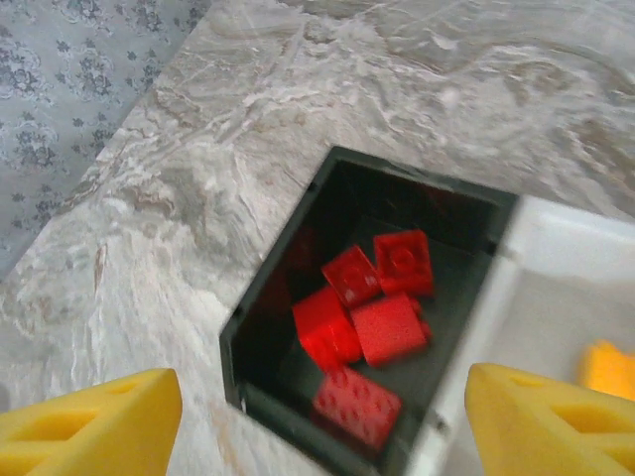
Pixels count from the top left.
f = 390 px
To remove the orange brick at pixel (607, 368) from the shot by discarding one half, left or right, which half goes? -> Right
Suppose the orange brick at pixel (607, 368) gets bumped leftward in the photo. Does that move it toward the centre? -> Yes
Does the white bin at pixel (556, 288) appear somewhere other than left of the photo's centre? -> Yes
